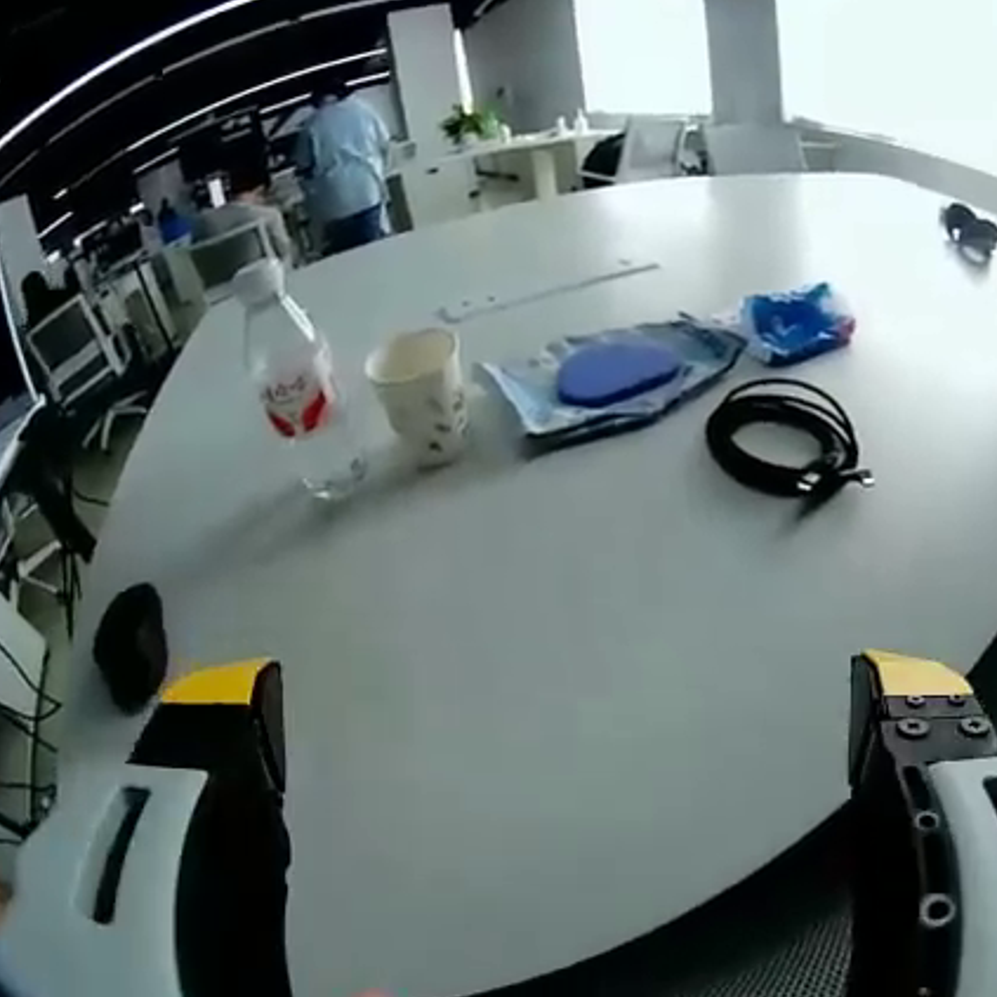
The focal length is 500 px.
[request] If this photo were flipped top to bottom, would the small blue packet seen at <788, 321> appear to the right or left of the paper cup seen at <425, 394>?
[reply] right
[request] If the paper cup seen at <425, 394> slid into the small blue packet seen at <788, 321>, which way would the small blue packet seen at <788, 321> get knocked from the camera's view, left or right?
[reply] right
